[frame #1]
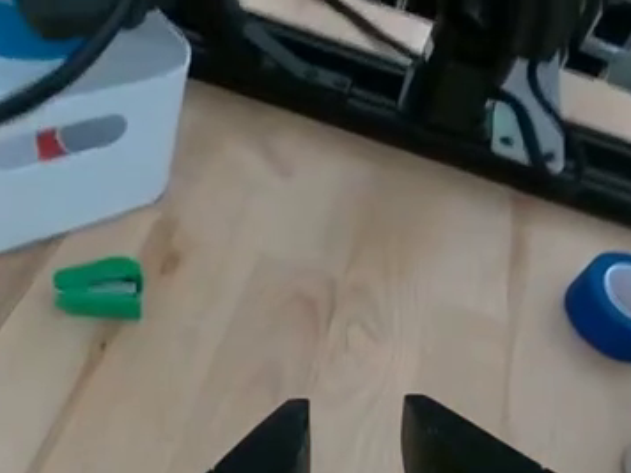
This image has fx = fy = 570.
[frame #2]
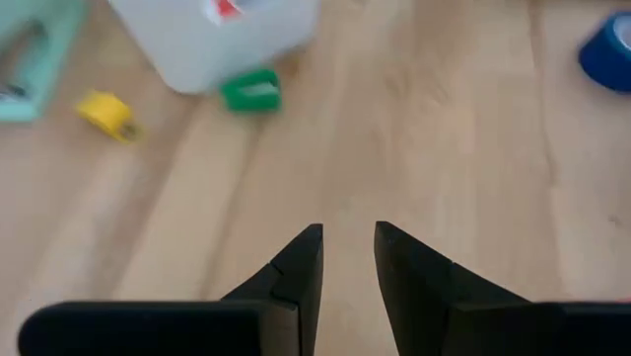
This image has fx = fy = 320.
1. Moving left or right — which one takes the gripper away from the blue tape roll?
left
